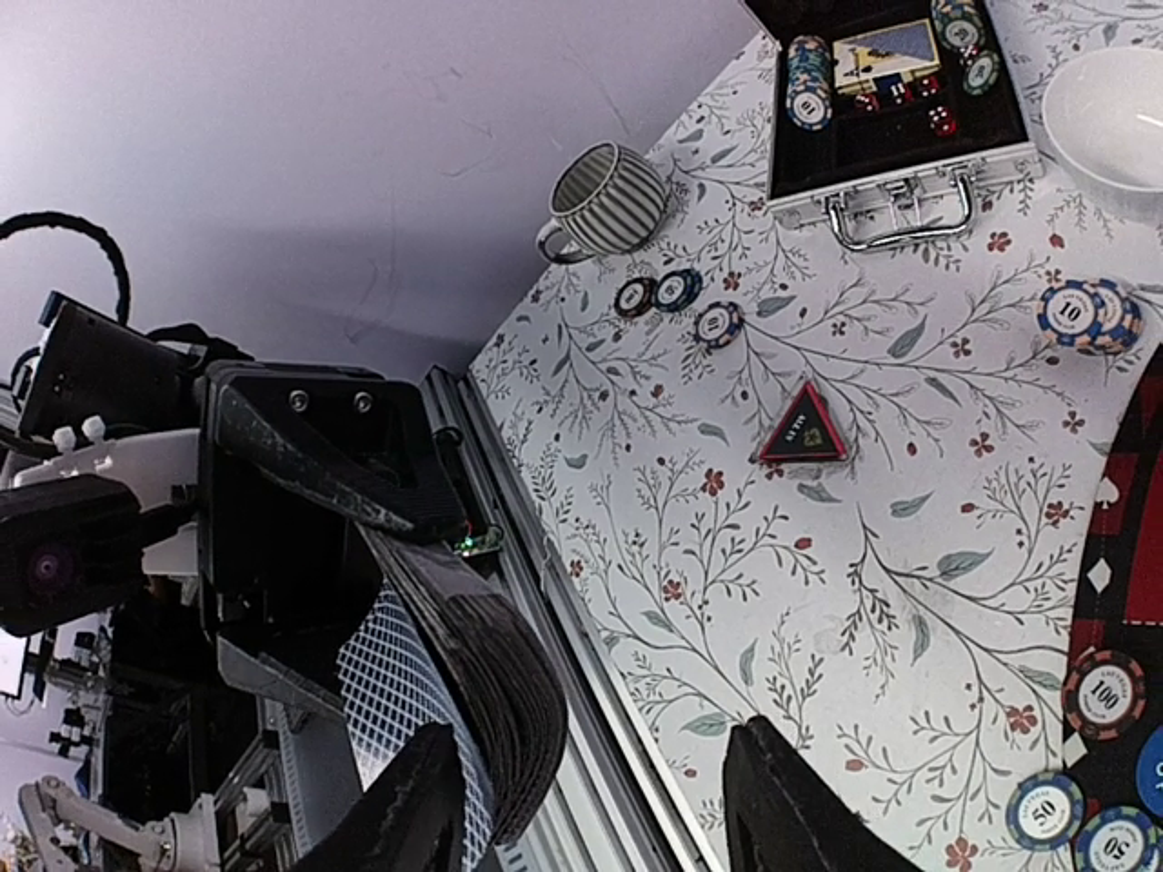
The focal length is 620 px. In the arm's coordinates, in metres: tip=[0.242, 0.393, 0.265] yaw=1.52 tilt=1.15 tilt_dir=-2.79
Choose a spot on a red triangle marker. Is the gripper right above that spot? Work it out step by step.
Red triangle marker: at (805, 435)
Going straight down, the gripper lands at: (928, 730)
Error right in the image ≈ -0.037 m
Error up in the image ≈ 0.186 m
Image right, in the arm's axes = (cos(yaw), sin(yaw)) = (cos(1.52), sin(1.52)) = (0.051, 0.999)
Image up, in the arm's axes = (-sin(yaw), cos(yaw)) = (-0.999, 0.051)
Move = error right · image right + error up · image up = -0.037 · (0.051, 0.999) + 0.186 · (-0.999, 0.051) = (-0.188, -0.027) m
Target = tip + move = (0.242, 0.393) + (-0.188, -0.027) = (0.054, 0.366) m
Length of the move = √((-0.188)² + (-0.027)²) = 0.190 m
Lined up (within 0.02 m)? 0.190 ≥ 0.02, so no
